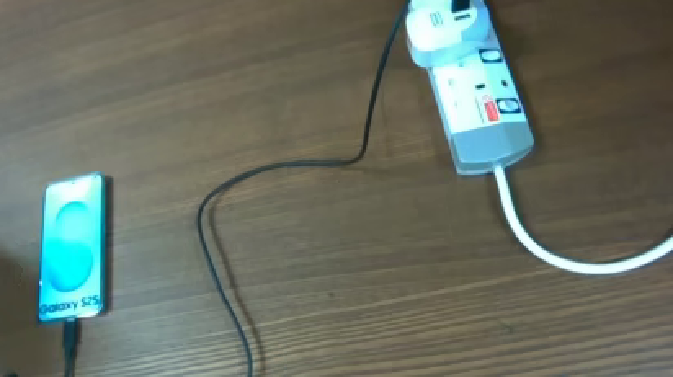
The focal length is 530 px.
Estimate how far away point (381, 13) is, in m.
0.548
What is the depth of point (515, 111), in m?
0.454
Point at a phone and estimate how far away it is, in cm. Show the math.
Location: (71, 297)
Edge pixels: (71, 319), (74, 179)
Apparent span = √((74 - 71)² + (319 - 179)²) = 140 px
Actual span ≈ 14.4 cm
Depth = focal length × actual span / apparent span = 530 × 14.4 / 140 = 54.5 cm
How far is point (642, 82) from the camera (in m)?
0.461
